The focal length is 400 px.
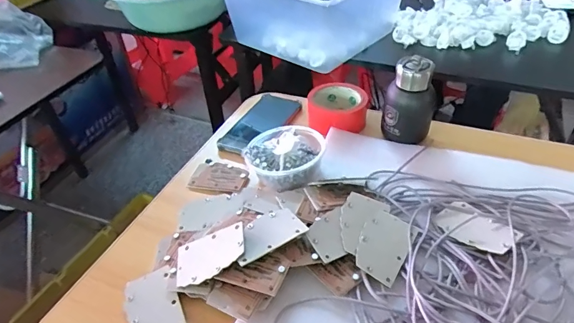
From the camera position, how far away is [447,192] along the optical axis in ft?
1.71

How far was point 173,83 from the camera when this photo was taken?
188.0 centimetres

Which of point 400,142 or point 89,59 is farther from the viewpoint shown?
point 89,59

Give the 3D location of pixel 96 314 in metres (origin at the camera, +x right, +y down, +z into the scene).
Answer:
(-0.216, 0.174, 0.460)

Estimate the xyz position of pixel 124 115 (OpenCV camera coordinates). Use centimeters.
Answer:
(-74.1, -21.1, 184.7)

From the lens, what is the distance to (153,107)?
73.68 inches

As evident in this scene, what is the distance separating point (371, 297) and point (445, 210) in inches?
6.19

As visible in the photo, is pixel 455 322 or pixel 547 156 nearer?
pixel 455 322

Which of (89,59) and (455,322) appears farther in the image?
(89,59)

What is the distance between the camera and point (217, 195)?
56.2 centimetres

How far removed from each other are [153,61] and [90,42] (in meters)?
0.29

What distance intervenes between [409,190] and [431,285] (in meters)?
0.14

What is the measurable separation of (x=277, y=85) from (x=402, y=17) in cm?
51.1

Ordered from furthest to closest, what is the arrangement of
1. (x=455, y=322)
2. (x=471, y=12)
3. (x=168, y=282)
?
(x=471, y=12) → (x=168, y=282) → (x=455, y=322)

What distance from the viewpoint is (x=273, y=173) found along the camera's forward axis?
1.767 feet

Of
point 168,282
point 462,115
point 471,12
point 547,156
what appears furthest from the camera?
point 462,115

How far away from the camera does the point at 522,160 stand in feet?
1.91

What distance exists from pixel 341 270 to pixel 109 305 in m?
0.27

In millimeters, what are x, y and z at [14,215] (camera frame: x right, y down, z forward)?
(-945, 189, 1411)

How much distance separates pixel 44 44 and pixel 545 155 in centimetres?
113.1

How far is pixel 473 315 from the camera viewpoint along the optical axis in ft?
1.30

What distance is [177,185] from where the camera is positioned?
1.952 feet

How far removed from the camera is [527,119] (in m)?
1.04
